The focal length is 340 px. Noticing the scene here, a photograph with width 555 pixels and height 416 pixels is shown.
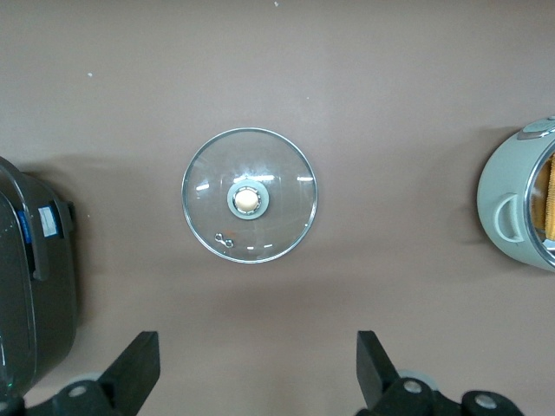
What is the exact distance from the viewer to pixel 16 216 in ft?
1.474

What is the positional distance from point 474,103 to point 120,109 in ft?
2.025

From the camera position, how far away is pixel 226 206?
601 mm

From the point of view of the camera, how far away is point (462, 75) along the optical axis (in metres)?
0.579

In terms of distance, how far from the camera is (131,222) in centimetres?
60.1

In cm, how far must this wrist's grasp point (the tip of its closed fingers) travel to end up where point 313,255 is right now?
45.4

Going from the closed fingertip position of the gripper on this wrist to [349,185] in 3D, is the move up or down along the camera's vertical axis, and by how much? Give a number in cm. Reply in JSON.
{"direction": "up", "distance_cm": 10.8}

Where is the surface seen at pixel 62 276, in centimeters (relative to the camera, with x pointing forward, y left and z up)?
(53.2, 34.7, -10.3)

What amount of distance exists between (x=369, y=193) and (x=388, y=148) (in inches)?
3.35

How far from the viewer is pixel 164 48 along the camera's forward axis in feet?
1.867

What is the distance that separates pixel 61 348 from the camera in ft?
1.745

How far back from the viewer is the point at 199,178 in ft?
1.948

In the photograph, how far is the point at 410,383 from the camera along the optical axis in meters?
0.104

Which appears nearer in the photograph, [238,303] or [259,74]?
[259,74]

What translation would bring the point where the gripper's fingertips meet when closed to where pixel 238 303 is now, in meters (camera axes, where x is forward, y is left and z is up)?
(0.456, 0.066, -0.108)

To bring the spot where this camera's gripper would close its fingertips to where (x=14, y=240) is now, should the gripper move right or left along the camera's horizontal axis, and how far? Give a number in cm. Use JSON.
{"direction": "left", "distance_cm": 34.5}

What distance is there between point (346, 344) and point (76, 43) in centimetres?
71.7

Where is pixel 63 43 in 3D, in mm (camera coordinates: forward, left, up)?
(566, 368, 286)

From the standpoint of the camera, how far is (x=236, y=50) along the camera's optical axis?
1.873ft

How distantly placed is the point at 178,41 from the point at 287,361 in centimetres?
60.8

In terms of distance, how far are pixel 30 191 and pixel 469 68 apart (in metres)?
0.727

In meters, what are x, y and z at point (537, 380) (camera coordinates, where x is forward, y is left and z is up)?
(0.643, -0.494, -0.326)

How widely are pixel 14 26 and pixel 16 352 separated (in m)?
0.521
